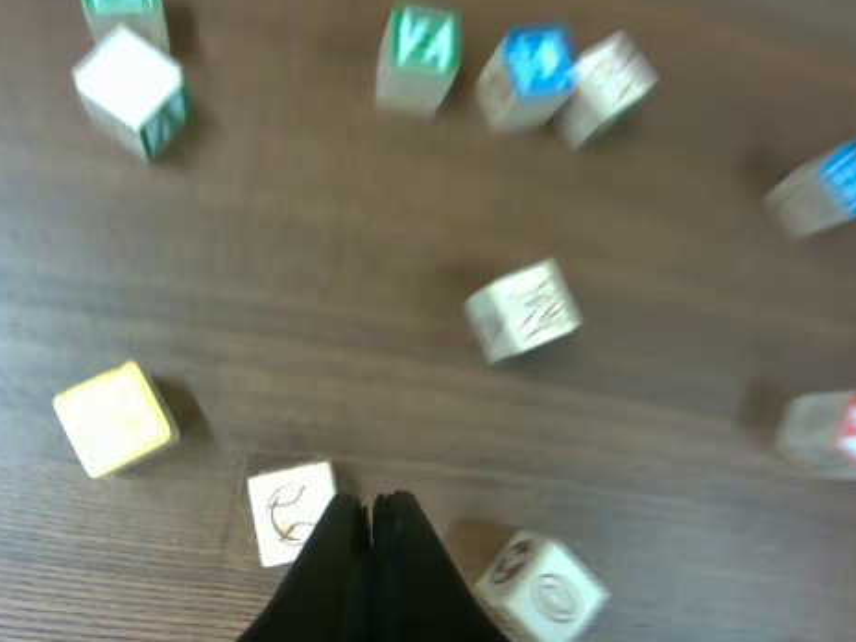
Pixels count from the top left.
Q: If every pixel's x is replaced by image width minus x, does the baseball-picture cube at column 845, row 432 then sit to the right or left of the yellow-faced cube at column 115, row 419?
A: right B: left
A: B
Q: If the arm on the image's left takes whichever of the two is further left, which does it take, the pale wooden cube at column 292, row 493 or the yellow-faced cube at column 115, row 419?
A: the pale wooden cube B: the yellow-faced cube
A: B
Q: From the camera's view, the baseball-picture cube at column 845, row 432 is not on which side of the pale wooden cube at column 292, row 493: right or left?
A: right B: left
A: B
